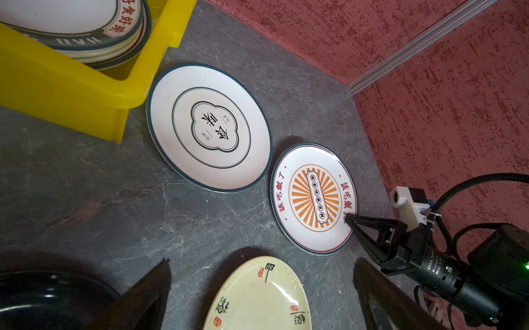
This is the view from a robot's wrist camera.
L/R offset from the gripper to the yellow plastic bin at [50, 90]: left: 137 mm
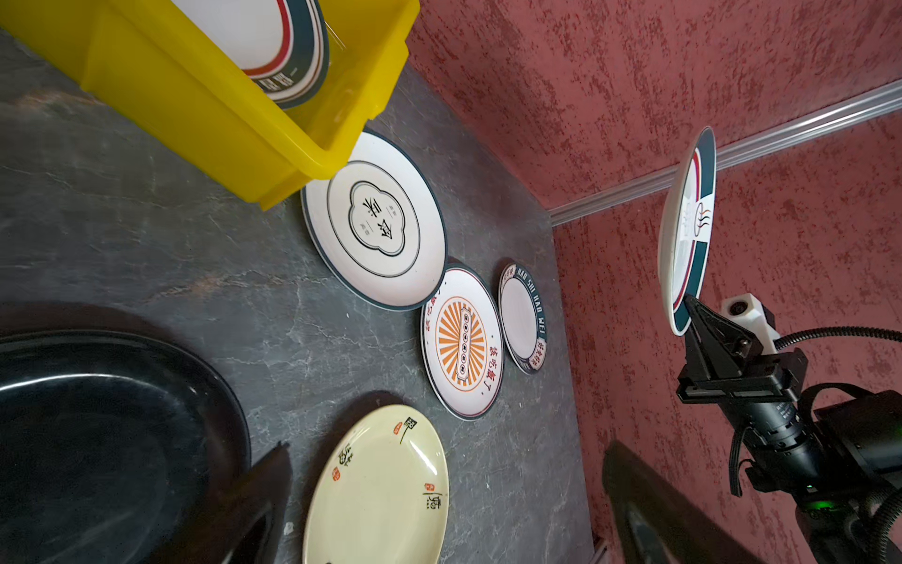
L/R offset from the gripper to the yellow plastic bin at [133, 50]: left: 143 mm
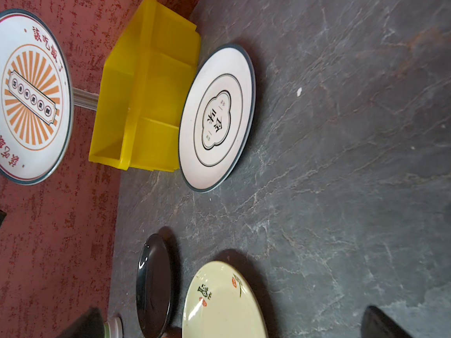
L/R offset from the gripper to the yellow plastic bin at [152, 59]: left: 107 mm
